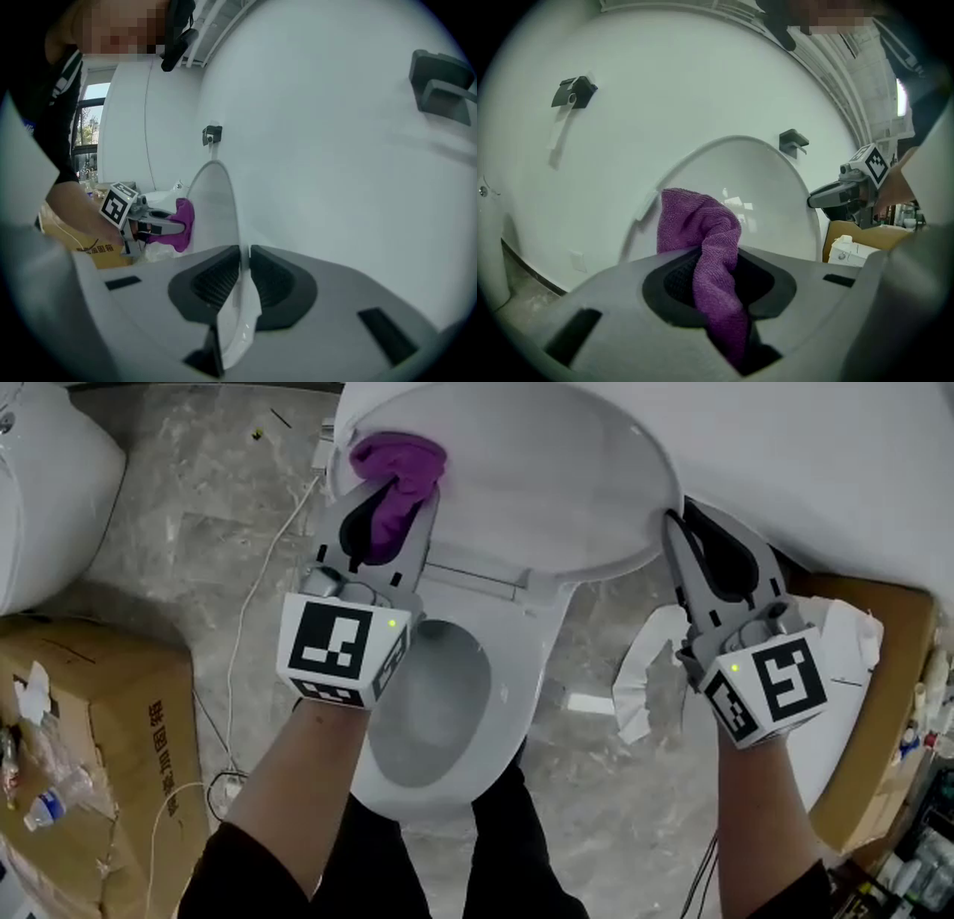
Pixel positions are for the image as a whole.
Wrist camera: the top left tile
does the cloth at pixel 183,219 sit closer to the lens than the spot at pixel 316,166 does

Yes

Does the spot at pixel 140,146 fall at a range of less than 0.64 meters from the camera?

No

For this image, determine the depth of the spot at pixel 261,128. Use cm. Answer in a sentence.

From where the picture was taken, the spot at pixel 261,128 is about 45.9 centimeters away.

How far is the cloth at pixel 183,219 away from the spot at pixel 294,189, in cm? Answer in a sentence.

The vector from the cloth at pixel 183,219 to the spot at pixel 294,189 has a length of 33.6 centimeters.

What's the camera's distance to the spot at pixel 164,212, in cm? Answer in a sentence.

Seen from the camera, the spot at pixel 164,212 lies at a depth of 26.8 centimeters.

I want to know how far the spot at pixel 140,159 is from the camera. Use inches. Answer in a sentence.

Measured from the camera, the spot at pixel 140,159 is 51.3 inches away.

